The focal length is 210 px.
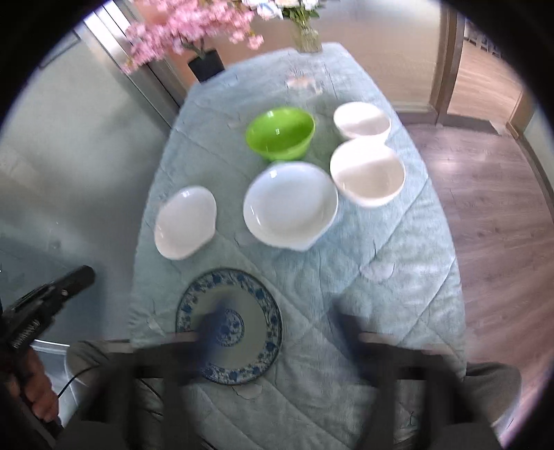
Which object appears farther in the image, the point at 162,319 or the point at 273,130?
the point at 273,130

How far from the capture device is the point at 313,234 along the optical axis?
0.919ft

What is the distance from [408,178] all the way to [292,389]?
1.125 feet

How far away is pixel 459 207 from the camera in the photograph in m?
0.635

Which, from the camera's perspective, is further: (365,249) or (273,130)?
(273,130)

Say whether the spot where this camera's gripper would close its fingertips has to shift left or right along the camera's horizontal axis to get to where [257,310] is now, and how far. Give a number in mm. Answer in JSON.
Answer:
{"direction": "left", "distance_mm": 31}

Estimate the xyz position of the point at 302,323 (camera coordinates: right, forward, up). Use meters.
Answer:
(0.028, 0.250, -0.109)

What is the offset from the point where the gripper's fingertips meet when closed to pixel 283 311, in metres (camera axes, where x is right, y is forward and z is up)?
(0.003, 0.132, -0.060)

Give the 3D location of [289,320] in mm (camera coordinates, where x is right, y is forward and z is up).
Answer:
(12, 255, -106)

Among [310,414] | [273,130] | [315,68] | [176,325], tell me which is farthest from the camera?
[315,68]

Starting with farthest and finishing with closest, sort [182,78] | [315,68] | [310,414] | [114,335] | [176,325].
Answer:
[182,78] → [114,335] → [315,68] → [176,325] → [310,414]

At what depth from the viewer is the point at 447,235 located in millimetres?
229

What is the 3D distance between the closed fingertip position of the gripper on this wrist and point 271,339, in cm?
14.8

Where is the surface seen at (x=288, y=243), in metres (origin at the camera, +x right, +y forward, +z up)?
(0.011, 0.287, -0.008)

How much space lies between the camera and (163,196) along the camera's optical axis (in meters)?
0.398

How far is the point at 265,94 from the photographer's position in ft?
1.429

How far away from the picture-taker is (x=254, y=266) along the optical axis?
29.2 cm

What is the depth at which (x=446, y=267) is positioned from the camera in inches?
8.55

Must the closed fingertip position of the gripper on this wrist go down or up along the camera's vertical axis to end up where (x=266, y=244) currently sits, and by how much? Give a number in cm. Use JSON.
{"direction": "up", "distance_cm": 2.6}

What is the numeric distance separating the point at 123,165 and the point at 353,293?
921 mm

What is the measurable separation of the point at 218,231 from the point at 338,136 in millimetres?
262

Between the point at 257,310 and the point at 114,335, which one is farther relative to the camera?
the point at 114,335

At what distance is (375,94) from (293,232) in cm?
36.9

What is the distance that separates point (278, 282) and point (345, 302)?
0.297 feet

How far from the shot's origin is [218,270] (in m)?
0.304

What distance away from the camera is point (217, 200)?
1.149 feet

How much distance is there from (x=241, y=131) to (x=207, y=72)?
17.20 inches
